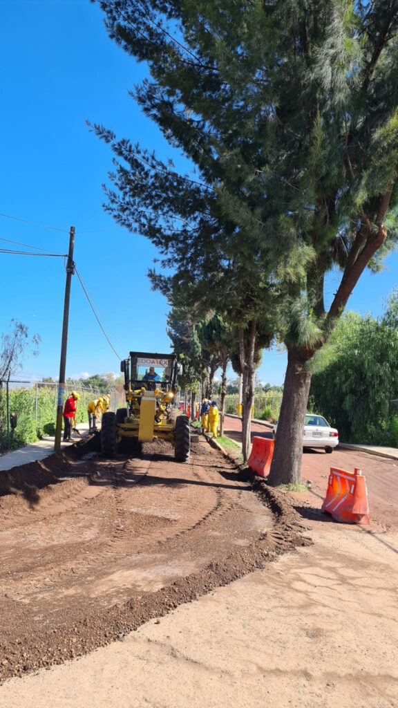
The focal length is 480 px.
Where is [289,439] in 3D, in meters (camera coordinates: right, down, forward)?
(1.86, 1.75, 9.79)

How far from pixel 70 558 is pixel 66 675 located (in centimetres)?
230

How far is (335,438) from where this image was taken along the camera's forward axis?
17.6m

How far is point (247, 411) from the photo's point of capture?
1355cm

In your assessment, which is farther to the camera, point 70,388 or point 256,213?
point 70,388

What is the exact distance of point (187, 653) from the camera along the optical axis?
11.3ft

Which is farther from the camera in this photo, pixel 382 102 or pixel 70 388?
pixel 70 388

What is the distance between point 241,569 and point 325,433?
13.1m

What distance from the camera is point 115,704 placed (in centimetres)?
287

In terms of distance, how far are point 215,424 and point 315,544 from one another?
16208mm

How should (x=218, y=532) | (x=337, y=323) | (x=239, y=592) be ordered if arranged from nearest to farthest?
(x=239, y=592), (x=218, y=532), (x=337, y=323)

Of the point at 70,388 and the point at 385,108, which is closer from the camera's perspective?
the point at 385,108

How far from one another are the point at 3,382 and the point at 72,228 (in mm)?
5802

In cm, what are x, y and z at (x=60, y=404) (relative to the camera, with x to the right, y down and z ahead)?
(-419, 154, 1445)

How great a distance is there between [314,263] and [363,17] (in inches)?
177

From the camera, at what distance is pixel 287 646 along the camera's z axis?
11.8ft

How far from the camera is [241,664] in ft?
10.9

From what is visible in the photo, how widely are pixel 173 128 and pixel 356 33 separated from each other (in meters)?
3.92

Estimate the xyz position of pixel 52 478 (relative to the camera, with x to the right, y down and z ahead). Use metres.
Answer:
(-3.07, 2.62, 10.05)

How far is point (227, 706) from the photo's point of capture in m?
2.89

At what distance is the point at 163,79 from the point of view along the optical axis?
977 cm

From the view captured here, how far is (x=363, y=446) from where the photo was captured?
20.2 meters

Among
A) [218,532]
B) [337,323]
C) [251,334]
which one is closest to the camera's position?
[218,532]
